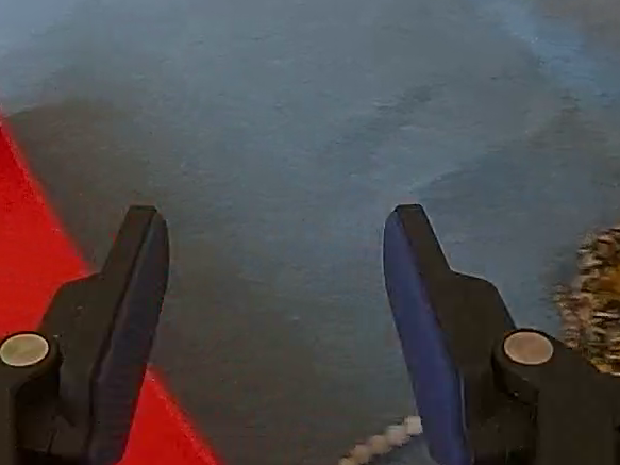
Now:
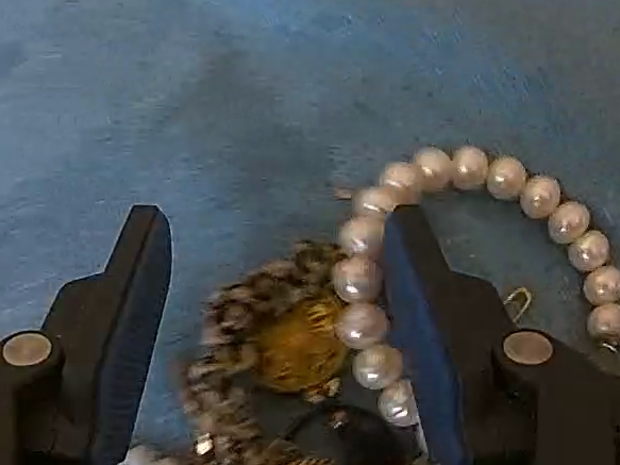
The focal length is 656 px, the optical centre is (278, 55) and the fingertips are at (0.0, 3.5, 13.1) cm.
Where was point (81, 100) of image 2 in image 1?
[476, 127]
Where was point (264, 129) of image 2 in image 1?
[596, 155]
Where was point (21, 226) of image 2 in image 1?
[443, 204]
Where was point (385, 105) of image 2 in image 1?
out of view
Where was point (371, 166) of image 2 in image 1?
out of view
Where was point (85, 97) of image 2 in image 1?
[479, 125]
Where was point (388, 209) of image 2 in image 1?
out of view
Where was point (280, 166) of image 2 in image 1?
[608, 176]
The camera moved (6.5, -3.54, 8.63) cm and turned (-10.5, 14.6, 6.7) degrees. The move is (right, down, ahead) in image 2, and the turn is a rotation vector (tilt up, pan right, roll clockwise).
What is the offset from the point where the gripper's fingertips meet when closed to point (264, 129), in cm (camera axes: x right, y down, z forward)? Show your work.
Match in image 1: (596, 155)
Lens distortion: too large to triangulate
Estimated depth ≈ 16.1 cm
Right of the camera = (x − centre x) × depth / focal length = (264 − 278) × 16.1 / 656 = -0.3 cm
Down from the camera = (y − centre y) × depth / focal length = (129 − 55) × 16.1 / 656 = 1.8 cm
From the fingertips = (right, down, depth) − fingertips = (-0.3, 1.8, 16.1) − (0.0, 3.5, 13.1) = (-0.3, -1.7, 3.0) cm
Between the fingers? no
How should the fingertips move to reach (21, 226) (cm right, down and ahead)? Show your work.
Match in image 1: (443, 204)
Lens distortion: too large to triangulate
Estimated depth ≈ 14.7 cm
Right of the camera ≈ -6.2 cm
Down from the camera ≈ 4.1 cm
From the fingertips = (right, down, depth) − fingertips = (-6.2, 4.1, 14.7) − (0.0, 3.5, 13.1) = (-6.2, 0.6, 1.6) cm
Between the fingers? no
